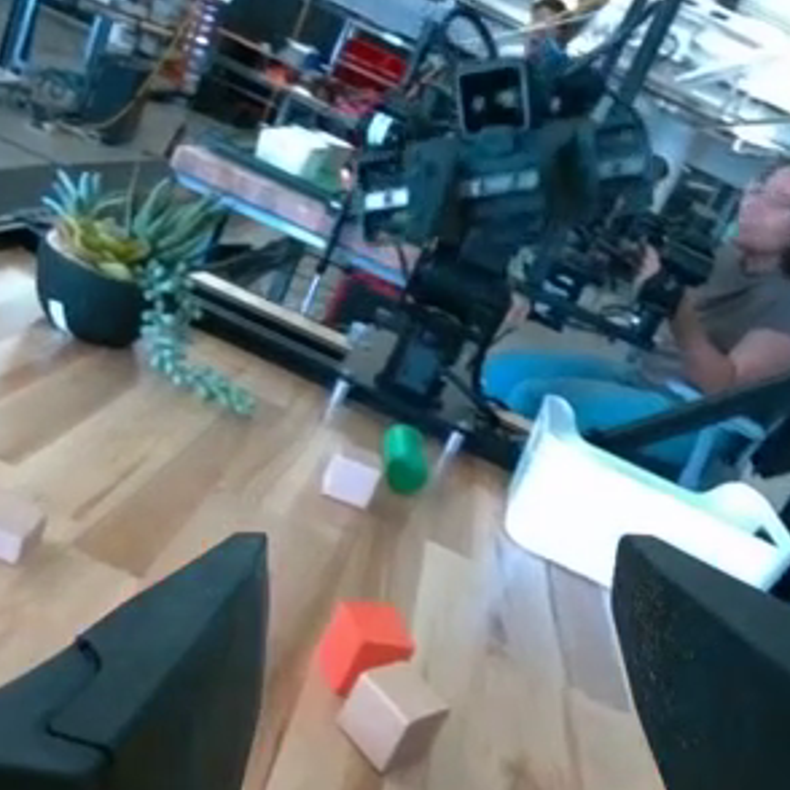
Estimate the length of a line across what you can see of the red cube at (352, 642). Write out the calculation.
True span ≈ 4.5 cm
Opposite edges: (317, 663), (401, 614)
Apparent span = sqrt((401 - 317)^2 + (663 - 614)^2) = 97 px
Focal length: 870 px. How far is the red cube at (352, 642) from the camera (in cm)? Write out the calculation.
Depth = focal length * true span / apparent span = 870 * 4.5 / 97 = 40.4 cm
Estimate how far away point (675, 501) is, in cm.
59.4
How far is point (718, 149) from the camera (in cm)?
426.4
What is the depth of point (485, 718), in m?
0.423
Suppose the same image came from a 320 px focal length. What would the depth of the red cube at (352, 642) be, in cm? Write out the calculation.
Depth = focal length * true span / apparent span = 320 * 4.5 / 97 = 14.8 cm
